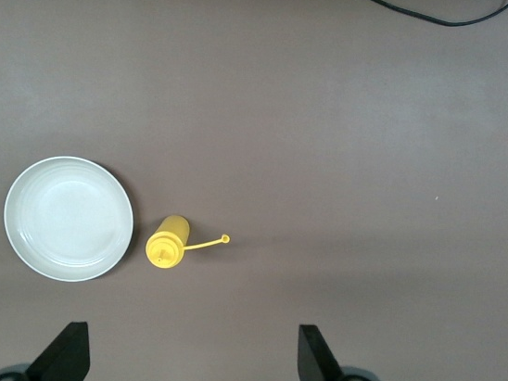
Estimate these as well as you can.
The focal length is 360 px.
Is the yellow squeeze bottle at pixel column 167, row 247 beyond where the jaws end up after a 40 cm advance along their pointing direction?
No.

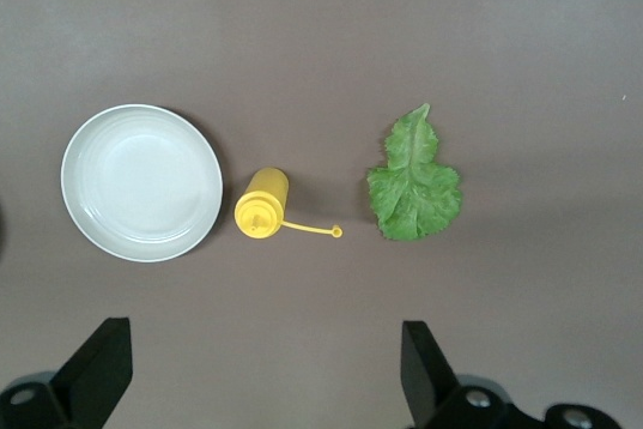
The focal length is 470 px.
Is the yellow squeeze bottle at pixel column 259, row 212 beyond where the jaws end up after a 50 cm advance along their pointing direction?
No.

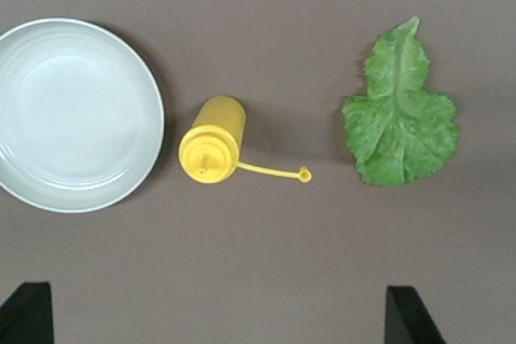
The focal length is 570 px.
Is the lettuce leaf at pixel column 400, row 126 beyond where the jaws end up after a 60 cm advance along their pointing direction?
No.

